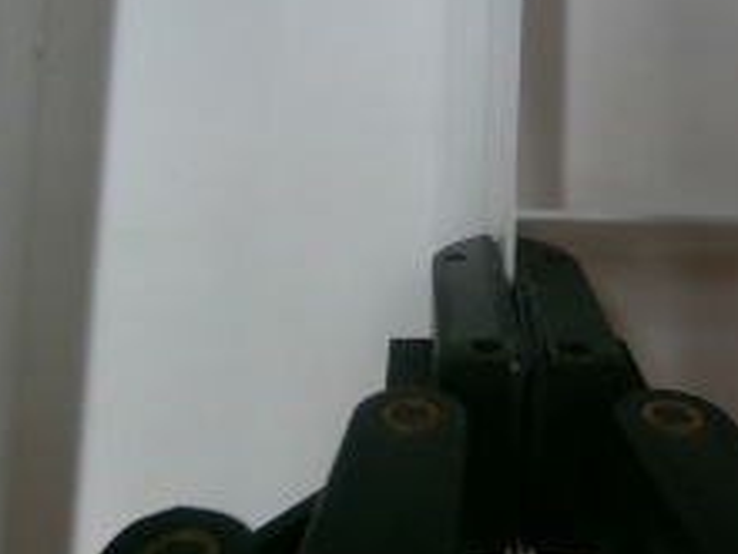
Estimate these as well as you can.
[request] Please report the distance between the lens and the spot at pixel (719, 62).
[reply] 18.6 cm.
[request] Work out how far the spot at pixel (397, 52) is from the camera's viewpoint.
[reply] 19.4 cm.
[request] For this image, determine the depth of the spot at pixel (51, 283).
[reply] 19.7 cm.
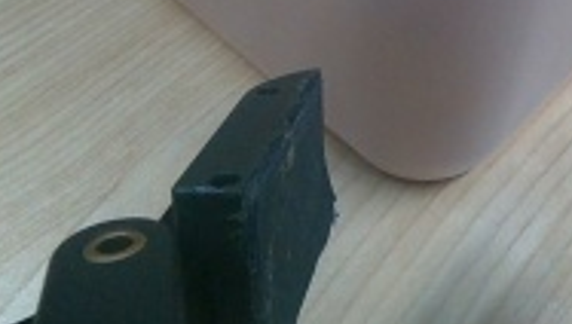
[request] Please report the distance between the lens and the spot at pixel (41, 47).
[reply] 18.4 cm.
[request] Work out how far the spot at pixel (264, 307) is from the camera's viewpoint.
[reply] 7.8 cm.
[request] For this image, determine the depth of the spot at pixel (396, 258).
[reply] 14.6 cm.
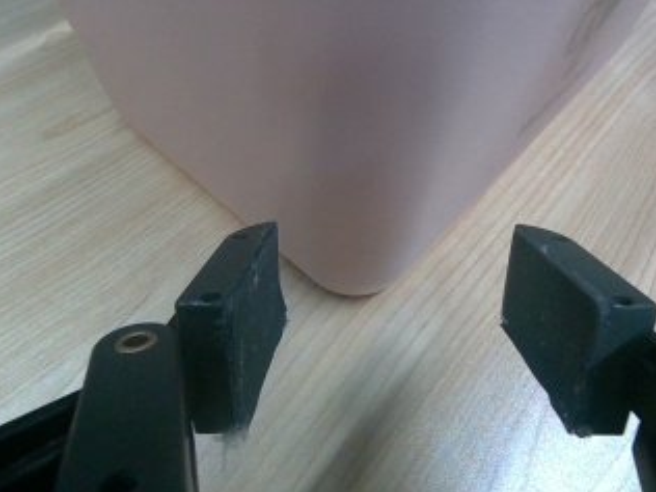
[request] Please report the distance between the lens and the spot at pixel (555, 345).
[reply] 8.2 cm.
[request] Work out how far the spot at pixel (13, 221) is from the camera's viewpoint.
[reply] 17.1 cm.
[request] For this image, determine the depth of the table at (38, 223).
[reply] 17.0 cm.
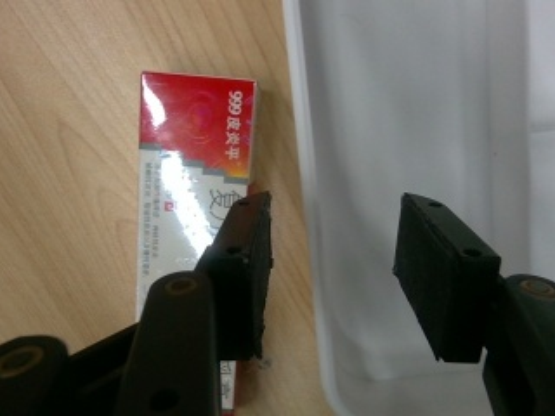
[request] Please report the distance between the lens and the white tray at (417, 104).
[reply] 14.9 cm.
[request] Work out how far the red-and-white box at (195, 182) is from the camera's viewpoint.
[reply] 13.4 cm.
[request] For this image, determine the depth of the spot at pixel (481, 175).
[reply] 15.3 cm.
